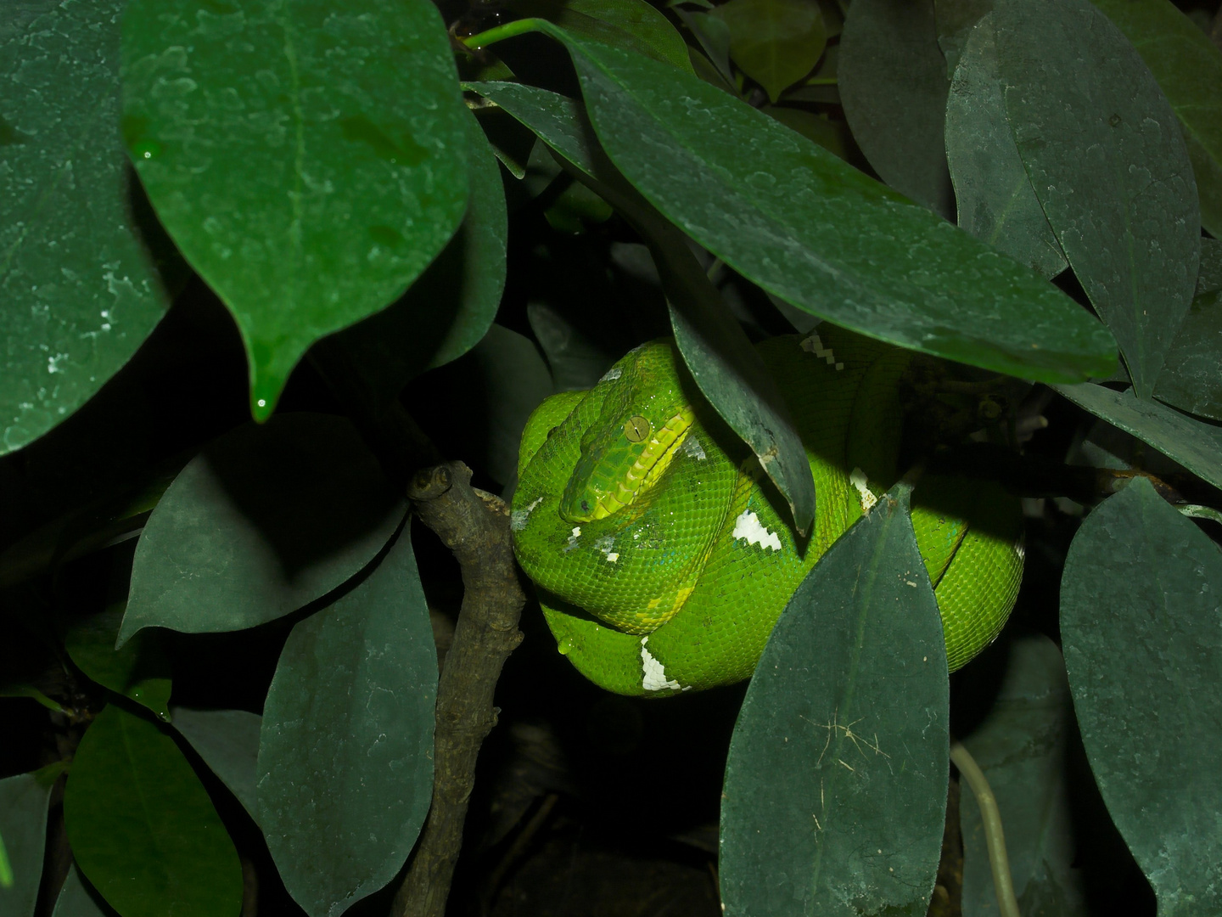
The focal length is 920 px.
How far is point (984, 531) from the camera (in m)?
0.409
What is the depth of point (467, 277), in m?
0.267
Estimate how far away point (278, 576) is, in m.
0.343
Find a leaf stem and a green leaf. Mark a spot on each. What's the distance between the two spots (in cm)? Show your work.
Leaf stem: at (501, 33), depth: about 29.7 cm
Green leaf: at (829, 227), depth: about 22.2 cm
Offset in the image plane: about 11.9 cm
Depth offset = 29.7 - 22.2 = 7.5 cm
Total distance = sqrt(offset in the image plane^2 + depth offset^2) = sqrt(11.9^2 + 7.5^2) = 14.1 cm
